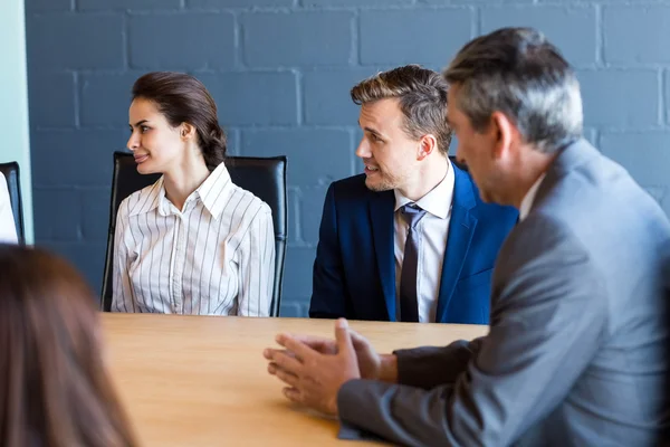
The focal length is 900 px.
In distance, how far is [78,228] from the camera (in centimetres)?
336

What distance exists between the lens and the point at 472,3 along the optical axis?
3020 mm

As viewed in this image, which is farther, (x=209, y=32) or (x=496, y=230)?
(x=209, y=32)

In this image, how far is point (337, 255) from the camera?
237cm

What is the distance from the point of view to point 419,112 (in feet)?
7.72

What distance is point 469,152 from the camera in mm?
1393

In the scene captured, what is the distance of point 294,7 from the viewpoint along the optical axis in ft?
10.2

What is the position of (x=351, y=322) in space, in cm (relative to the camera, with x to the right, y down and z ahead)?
(4, 22, 198)

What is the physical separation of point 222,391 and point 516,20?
1.95m

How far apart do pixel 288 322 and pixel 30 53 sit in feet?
6.11

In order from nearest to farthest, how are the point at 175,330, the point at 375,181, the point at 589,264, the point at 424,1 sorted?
1. the point at 589,264
2. the point at 175,330
3. the point at 375,181
4. the point at 424,1

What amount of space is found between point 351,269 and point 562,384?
116 cm

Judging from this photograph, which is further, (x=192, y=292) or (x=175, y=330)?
(x=192, y=292)

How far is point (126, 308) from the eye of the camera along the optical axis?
2475mm

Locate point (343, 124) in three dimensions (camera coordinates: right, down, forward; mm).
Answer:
(29, -345, 3137)

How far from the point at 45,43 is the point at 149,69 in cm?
41

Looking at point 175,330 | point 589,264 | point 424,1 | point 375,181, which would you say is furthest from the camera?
point 424,1

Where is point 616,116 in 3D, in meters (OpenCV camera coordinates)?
(0.94, -0.36, 3.01)

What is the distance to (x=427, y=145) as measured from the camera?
2.36 meters

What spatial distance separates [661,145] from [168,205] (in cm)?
164

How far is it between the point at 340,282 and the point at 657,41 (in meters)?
1.42

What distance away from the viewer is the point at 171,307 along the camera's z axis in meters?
2.47
